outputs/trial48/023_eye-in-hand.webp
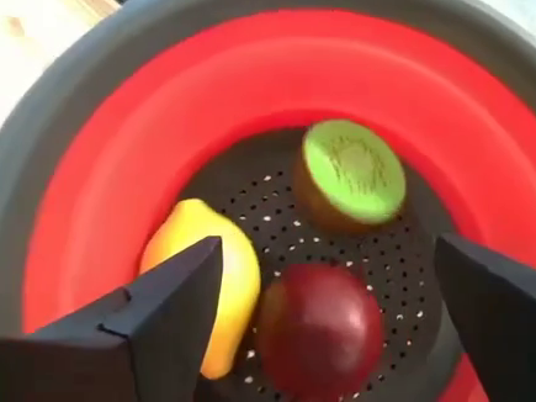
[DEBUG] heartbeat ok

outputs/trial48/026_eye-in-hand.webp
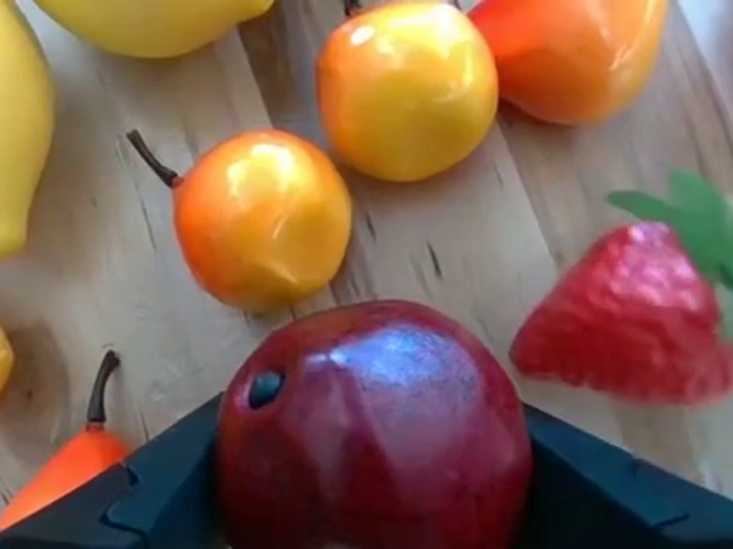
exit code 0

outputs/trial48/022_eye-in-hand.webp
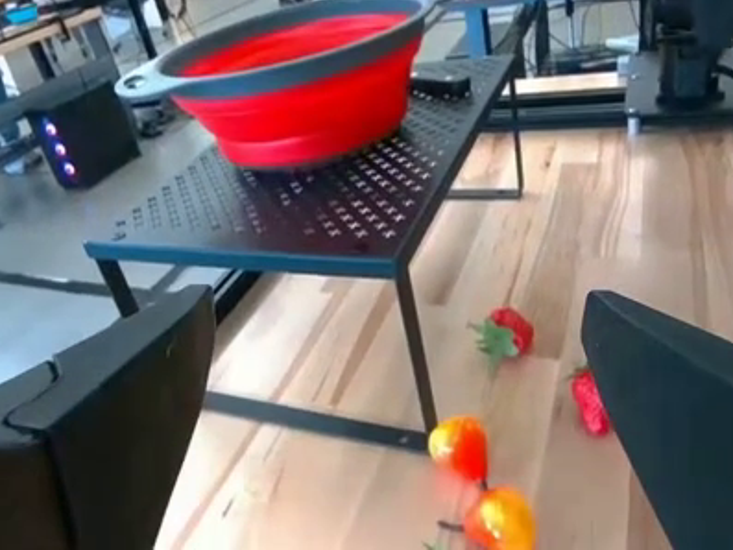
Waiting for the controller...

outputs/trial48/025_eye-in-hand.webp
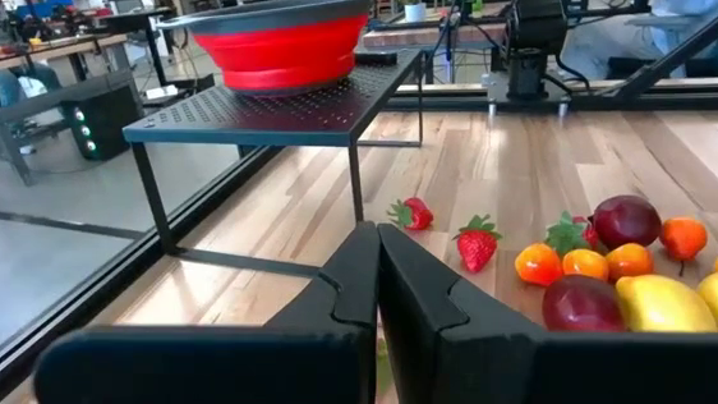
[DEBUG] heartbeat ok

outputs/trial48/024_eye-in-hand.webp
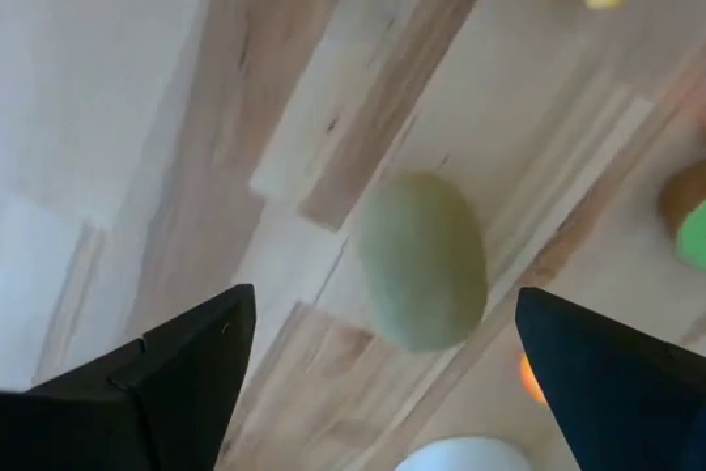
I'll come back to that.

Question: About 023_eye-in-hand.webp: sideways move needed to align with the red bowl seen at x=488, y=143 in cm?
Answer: 6.5 cm to the right

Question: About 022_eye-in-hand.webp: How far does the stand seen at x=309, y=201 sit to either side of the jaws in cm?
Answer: 3.6 cm to the left

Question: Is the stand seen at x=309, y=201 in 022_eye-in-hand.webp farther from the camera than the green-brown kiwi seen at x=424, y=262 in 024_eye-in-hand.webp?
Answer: yes

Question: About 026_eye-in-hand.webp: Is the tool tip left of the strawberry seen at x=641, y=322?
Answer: yes

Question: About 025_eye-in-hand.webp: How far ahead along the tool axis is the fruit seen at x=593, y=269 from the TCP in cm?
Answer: ~17.1 cm

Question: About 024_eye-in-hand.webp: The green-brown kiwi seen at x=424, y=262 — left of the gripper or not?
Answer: no

